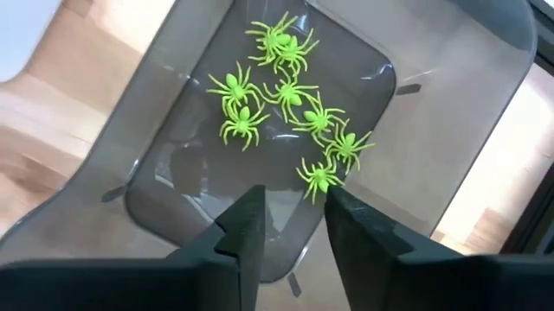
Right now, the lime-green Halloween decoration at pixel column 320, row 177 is 0.073 m from the gripper tips.
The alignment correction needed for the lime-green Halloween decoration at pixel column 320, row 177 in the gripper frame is 0.018 m right and 0.021 m down.
